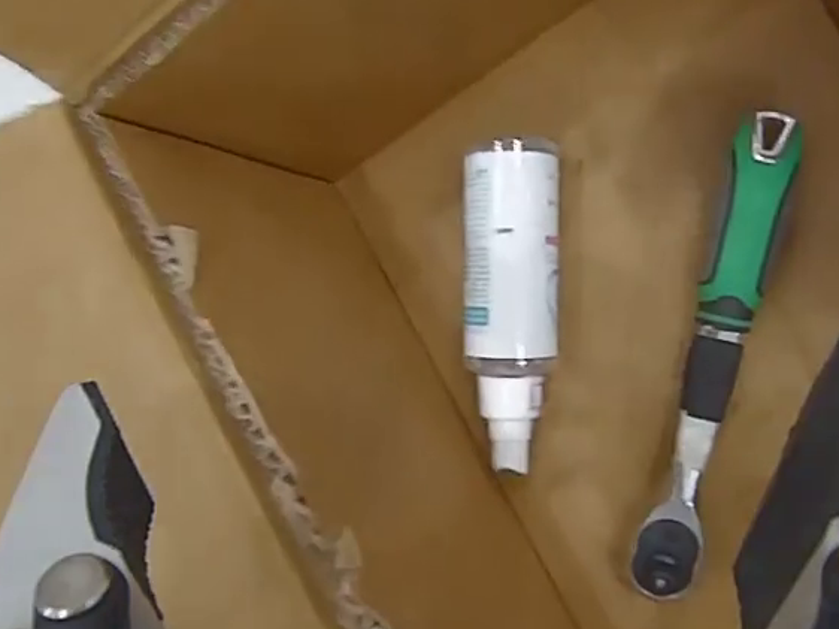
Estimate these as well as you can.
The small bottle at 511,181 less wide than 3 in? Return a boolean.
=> true
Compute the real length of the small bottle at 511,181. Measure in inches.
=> Roughly 5.6 in.
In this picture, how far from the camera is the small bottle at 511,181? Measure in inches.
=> Close to 11.6 in.
